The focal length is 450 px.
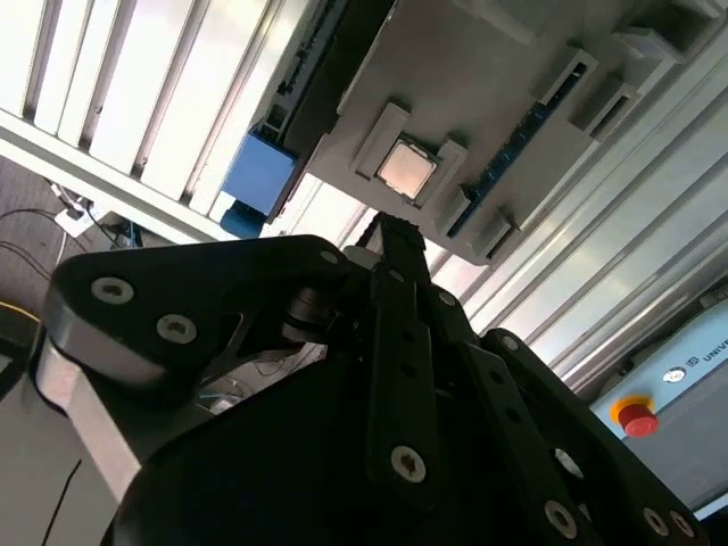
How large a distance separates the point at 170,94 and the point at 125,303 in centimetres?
28.7

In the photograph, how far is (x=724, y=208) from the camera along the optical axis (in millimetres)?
342

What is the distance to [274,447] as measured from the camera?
6.6 cm

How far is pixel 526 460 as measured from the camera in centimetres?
7.5

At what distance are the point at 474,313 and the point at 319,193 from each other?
173 millimetres

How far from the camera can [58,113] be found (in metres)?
0.320

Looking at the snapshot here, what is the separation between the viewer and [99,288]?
2.88 inches

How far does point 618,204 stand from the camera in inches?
13.51

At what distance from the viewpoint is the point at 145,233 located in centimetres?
130.4

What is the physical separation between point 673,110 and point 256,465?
0.362m

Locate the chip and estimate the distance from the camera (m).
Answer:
(406, 168), 0.316 m

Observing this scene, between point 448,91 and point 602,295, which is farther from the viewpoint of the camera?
point 602,295

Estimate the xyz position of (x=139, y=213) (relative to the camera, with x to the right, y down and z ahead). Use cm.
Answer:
(-17.7, -4.6, 35.7)

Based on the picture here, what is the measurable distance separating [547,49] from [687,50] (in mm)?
74

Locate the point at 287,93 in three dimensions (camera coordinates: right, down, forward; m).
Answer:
(-0.027, -0.063, 0.161)

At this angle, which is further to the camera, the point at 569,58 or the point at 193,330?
the point at 569,58

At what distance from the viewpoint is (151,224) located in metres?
0.362

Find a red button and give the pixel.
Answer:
(637, 418)

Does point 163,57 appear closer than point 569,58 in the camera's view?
No
